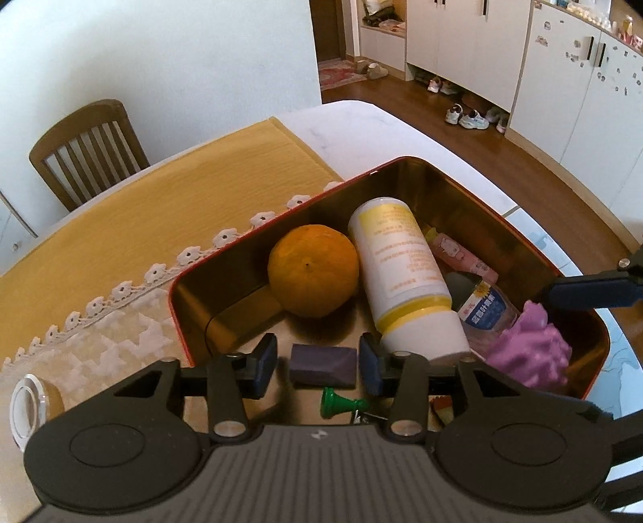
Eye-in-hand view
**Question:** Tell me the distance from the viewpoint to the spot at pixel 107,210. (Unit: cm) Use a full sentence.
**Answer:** The spot at pixel 107,210 appears at a camera distance of 29.4 centimeters.

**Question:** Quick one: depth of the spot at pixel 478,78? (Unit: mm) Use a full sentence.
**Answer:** The spot at pixel 478,78 sits 1434 millimeters from the camera.

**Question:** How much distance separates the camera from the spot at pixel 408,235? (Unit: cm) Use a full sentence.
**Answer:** The spot at pixel 408,235 lies at roughly 16.4 centimeters from the camera.

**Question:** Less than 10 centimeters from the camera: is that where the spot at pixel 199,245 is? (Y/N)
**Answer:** N

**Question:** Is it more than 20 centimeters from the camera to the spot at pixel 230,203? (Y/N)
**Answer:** Y

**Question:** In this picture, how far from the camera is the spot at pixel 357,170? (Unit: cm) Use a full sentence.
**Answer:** In this image, the depth of the spot at pixel 357,170 is roughly 28.2 centimeters.

